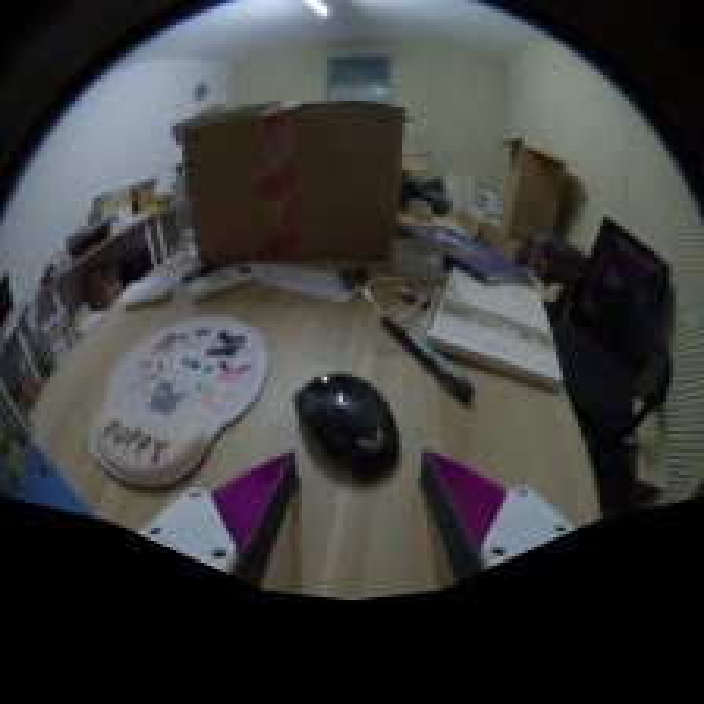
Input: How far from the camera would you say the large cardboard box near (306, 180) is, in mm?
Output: approx. 407 mm
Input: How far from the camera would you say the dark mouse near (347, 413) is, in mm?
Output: approx. 203 mm
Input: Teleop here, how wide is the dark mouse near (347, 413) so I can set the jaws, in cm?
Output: approx. 6.0 cm
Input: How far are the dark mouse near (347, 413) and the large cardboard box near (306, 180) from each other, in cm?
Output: approx. 40.6 cm
